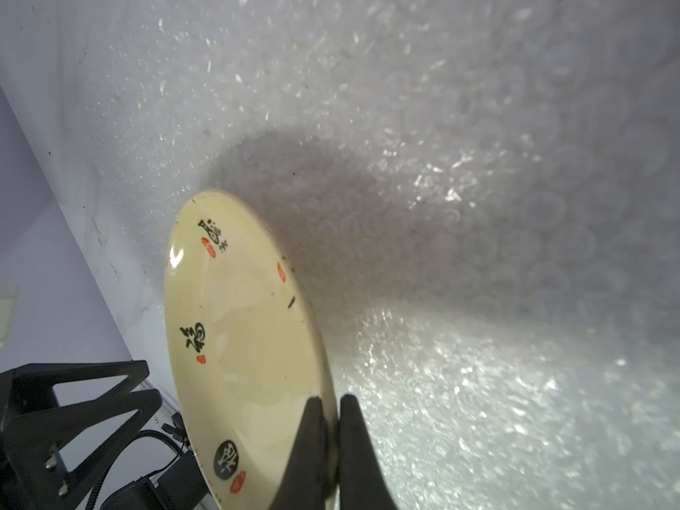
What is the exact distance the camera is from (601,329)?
8.1 cm

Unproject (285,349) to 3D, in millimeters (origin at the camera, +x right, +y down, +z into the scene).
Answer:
(-25, 40, 131)

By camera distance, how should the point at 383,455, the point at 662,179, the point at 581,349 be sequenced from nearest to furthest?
the point at 662,179, the point at 581,349, the point at 383,455

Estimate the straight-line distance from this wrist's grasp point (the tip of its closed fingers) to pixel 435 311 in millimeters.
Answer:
51

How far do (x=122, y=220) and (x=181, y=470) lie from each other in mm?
334

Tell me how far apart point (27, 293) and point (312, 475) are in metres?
0.675

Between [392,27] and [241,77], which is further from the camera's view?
[241,77]

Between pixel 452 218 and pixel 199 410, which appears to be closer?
pixel 452 218

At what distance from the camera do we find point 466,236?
0.304ft

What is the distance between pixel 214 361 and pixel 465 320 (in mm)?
145

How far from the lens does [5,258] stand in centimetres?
45.0

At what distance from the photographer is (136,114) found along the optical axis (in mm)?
191

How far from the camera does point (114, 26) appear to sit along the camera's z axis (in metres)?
0.168

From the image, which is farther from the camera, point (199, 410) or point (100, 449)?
point (100, 449)

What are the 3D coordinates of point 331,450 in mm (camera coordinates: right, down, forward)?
(-3, 51, 80)

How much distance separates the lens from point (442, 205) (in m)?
0.093

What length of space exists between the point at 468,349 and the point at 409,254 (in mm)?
39

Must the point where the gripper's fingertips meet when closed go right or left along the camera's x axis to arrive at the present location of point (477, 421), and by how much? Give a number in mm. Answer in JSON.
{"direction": "right", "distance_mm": 58}

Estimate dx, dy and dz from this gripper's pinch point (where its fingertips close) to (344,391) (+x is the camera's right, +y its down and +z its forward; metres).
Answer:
(0.005, 0.023, 0.069)

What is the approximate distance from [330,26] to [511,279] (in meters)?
0.095

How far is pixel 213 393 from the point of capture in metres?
0.171

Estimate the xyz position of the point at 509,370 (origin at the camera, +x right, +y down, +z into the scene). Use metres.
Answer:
(0.058, 0.037, 0.101)

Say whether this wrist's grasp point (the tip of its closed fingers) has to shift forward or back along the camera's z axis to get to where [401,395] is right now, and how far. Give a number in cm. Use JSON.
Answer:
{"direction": "forward", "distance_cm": 4.2}

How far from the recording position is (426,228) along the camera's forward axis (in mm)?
99

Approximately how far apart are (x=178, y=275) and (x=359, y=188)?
0.135 metres

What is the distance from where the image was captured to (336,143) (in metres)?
0.107

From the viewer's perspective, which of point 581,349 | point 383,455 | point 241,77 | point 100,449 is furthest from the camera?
point 100,449
